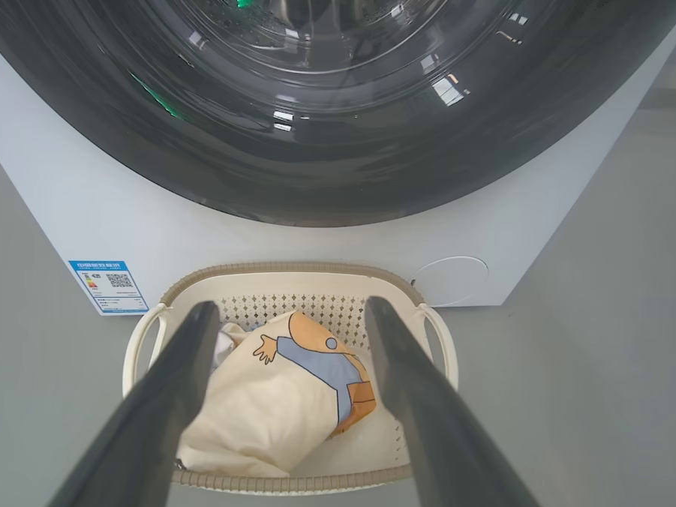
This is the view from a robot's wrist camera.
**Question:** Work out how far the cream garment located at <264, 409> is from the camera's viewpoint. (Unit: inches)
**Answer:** Maybe 13.2 inches.

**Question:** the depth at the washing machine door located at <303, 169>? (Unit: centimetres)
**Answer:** It's about 29.7 centimetres away.

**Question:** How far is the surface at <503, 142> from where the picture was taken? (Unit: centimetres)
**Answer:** Estimated at 29.1 centimetres.

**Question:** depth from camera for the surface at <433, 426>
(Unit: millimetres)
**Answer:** That's 68 millimetres.

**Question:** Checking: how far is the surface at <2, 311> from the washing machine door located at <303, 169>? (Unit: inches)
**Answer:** Roughly 19.6 inches.

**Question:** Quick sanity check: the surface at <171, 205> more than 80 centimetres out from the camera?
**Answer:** no

